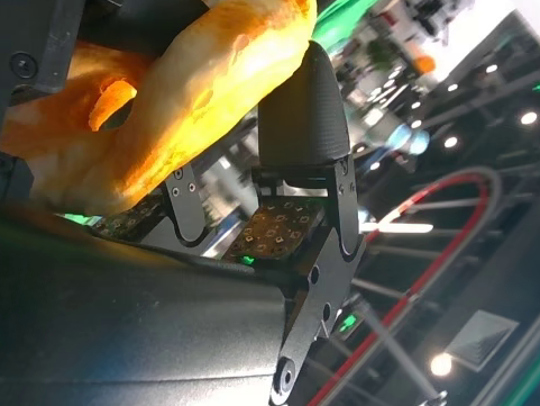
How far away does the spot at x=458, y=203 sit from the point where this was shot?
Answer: 4.958 m or so.
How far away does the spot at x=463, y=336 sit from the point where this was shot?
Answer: 3.452 m or so.
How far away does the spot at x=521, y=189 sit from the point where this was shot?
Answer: 4.296 m or so.
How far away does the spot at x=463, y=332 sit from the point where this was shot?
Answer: 3.481 m or so.
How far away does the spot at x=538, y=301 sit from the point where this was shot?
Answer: 3.184 m or so.
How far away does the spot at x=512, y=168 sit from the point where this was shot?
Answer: 4.641 m or so.
